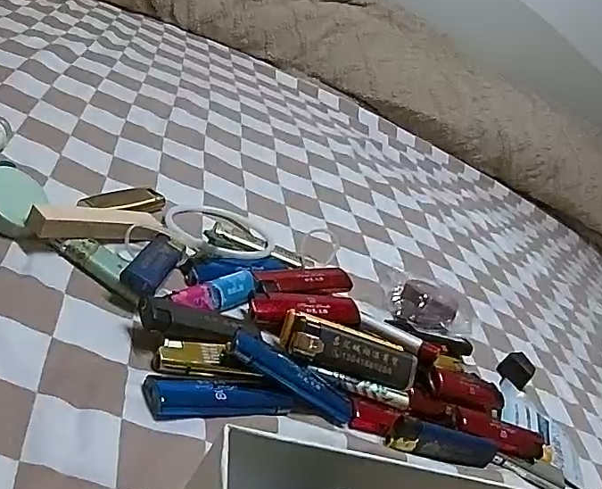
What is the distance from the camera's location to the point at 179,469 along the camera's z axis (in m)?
0.21

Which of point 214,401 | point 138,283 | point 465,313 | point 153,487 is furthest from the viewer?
point 465,313

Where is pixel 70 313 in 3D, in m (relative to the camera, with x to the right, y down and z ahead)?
(-0.116, 0.031, 0.259)

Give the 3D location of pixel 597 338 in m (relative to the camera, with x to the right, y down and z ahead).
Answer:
(0.428, 0.112, 0.699)

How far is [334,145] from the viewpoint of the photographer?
701 mm

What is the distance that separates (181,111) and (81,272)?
12.38 inches

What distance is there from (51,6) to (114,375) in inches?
25.24

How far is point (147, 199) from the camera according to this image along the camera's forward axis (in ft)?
1.26

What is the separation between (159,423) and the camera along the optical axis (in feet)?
0.75

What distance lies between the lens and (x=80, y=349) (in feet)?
0.79

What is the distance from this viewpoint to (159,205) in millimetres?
396

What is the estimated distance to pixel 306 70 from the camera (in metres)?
0.97

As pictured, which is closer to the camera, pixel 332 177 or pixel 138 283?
pixel 138 283

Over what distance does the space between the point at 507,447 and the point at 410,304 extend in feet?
0.44

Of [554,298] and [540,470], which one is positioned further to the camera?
[554,298]

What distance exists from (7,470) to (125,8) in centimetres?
85.1

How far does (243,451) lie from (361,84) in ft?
2.95

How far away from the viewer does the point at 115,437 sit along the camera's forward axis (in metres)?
0.21

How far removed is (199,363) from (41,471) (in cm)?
10.8

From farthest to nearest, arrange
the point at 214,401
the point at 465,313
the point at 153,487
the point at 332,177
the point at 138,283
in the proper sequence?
the point at 332,177
the point at 465,313
the point at 138,283
the point at 214,401
the point at 153,487

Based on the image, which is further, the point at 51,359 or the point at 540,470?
the point at 540,470

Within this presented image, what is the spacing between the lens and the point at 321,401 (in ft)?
0.94

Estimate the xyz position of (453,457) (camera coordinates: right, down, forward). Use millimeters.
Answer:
(95, 125, 306)
